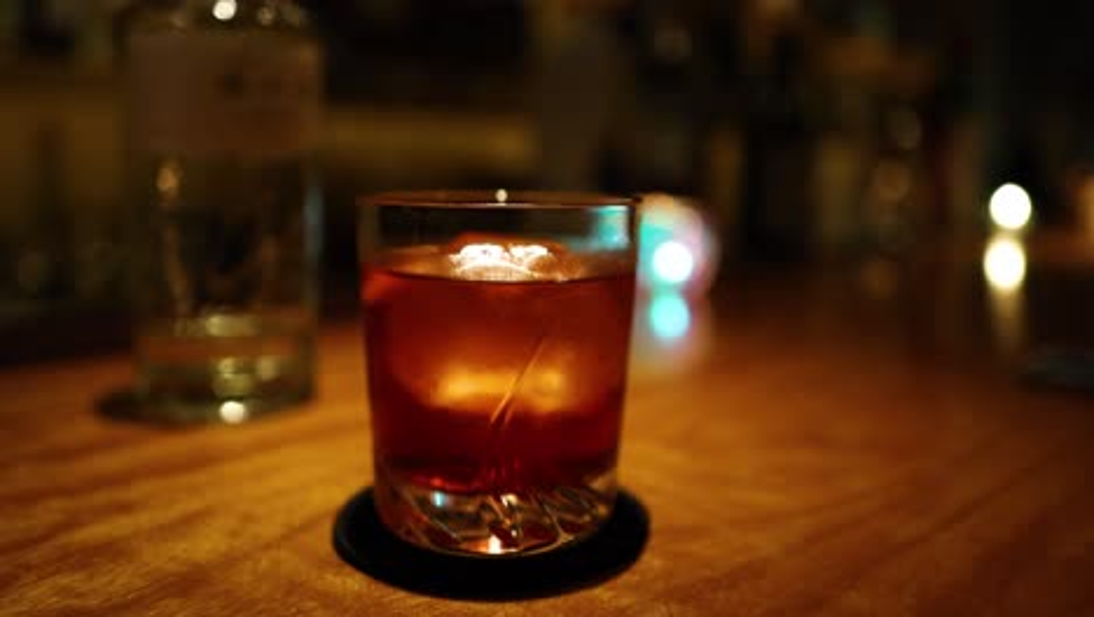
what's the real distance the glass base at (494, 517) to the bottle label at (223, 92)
Roughly 23.8 centimetres
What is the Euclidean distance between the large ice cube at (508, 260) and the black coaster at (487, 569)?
Roughly 9.2 centimetres
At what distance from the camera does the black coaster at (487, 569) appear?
Roughly 38.1 centimetres
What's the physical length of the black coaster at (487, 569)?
Roughly 8.8 centimetres
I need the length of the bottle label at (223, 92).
Roughly 7.7 centimetres
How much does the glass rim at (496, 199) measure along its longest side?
Roughly 9.0 centimetres
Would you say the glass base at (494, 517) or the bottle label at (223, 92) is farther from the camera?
The bottle label
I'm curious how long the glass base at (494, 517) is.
Roughly 6.9 centimetres
